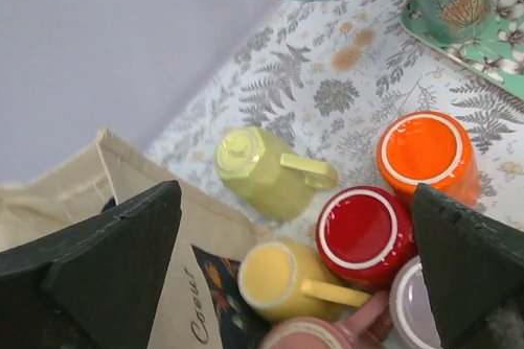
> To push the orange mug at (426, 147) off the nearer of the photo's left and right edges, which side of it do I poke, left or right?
left
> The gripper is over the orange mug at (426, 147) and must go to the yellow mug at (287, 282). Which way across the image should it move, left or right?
left
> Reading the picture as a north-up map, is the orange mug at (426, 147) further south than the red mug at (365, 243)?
no
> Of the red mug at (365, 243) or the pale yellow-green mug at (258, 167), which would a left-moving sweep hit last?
the pale yellow-green mug
